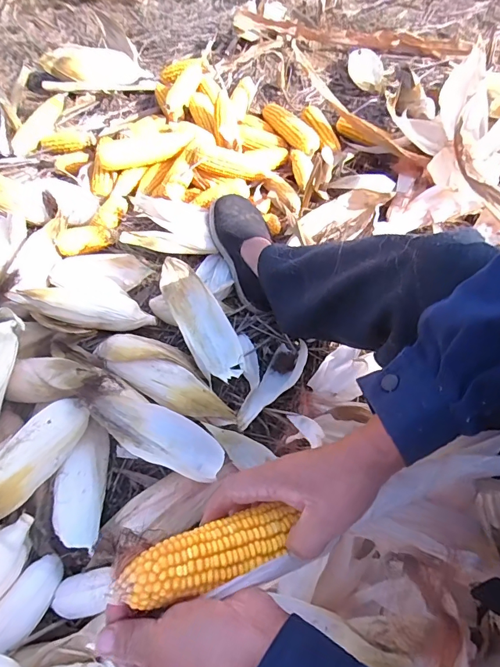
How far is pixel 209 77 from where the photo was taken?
1041 mm

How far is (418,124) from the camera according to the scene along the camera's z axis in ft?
2.887

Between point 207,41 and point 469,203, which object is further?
point 207,41

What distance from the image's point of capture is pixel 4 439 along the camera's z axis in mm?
561

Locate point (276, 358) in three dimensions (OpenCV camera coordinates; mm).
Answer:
(41, 38, 638)

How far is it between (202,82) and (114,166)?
0.380m

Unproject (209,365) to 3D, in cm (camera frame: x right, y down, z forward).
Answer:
(-6.0, 4.8, 61.2)

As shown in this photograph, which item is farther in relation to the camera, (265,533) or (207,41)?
(207,41)

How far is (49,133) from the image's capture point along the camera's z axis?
97.4 cm

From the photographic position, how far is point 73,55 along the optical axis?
3.324 feet

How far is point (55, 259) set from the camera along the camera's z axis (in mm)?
742

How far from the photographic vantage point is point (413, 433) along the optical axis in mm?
301

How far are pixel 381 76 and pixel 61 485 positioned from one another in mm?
1160

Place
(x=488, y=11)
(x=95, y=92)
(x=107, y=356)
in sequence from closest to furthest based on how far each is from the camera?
(x=107, y=356)
(x=95, y=92)
(x=488, y=11)

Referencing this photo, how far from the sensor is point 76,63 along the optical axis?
1.017 metres

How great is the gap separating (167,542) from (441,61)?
1.326 m

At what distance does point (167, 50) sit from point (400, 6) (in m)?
0.758

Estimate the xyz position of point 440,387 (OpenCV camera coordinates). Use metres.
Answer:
(0.136, 0.039, 0.294)

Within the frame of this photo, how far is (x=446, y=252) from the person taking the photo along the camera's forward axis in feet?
1.211

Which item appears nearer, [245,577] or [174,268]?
[245,577]

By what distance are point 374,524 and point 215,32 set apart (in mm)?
1353

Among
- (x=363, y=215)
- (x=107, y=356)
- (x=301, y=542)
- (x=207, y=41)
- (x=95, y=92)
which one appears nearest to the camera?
(x=301, y=542)

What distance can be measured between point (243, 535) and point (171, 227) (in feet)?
1.862
